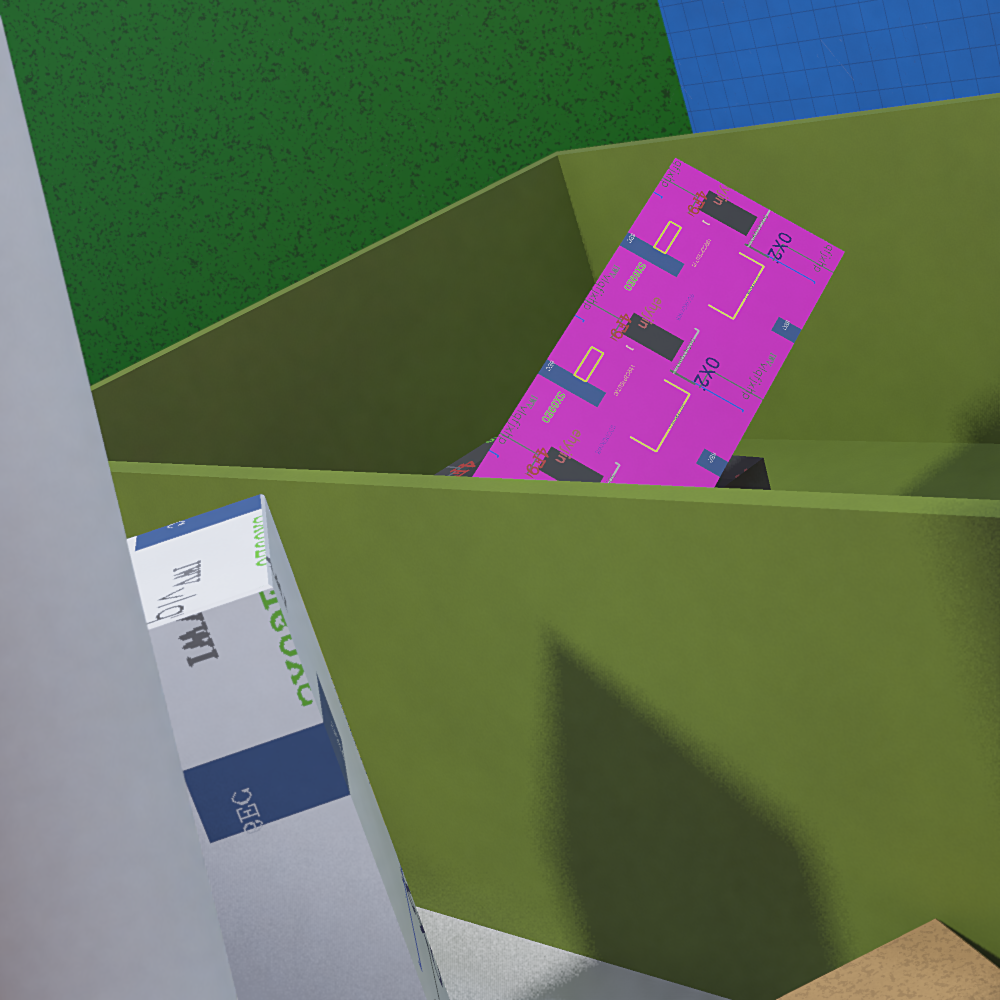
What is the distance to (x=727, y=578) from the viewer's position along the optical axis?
0.48m

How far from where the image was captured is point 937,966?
18.40 inches

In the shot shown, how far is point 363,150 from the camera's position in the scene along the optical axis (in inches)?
161.60

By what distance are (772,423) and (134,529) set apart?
415 millimetres

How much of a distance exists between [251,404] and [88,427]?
58.2 cm

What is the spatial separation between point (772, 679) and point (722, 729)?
1.16 inches

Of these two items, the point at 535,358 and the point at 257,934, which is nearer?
the point at 257,934

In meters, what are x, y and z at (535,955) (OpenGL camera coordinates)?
(0.012, -0.151, -0.618)

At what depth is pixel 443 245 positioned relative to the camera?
95.0cm

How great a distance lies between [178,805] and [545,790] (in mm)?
288

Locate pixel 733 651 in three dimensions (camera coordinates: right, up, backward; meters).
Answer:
(0.062, -0.040, -0.494)

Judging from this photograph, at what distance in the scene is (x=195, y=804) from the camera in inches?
17.36

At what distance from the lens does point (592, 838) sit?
0.58 meters

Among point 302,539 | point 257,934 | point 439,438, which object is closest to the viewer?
point 257,934

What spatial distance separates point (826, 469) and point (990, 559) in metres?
0.51

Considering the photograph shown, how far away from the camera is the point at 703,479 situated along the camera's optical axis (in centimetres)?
65.3

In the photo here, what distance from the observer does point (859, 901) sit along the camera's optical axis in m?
0.51

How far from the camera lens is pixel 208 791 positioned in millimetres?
440

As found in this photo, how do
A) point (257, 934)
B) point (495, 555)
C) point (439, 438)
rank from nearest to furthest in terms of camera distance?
point (257, 934)
point (495, 555)
point (439, 438)

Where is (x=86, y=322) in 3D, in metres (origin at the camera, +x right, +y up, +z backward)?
(-0.986, 0.423, -4.438)

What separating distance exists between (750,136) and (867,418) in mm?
154

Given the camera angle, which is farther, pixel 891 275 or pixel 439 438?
pixel 439 438

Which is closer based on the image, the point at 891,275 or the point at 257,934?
the point at 257,934
